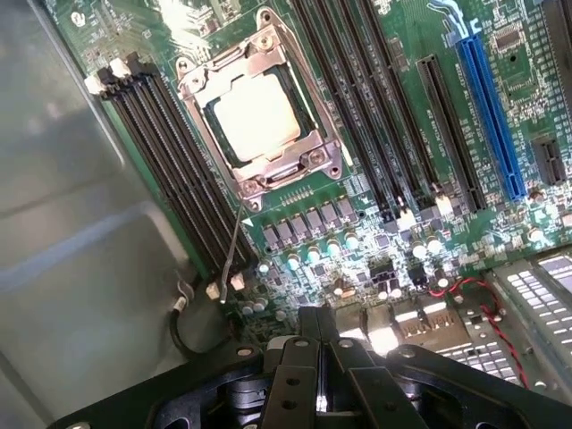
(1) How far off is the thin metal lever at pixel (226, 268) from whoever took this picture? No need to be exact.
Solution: 23 cm.
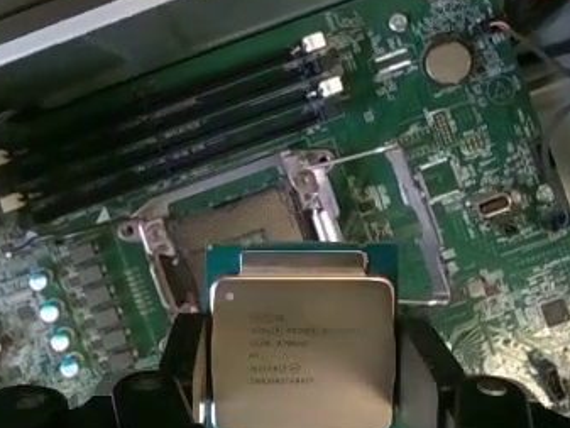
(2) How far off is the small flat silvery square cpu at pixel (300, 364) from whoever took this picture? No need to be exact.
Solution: 14 cm.
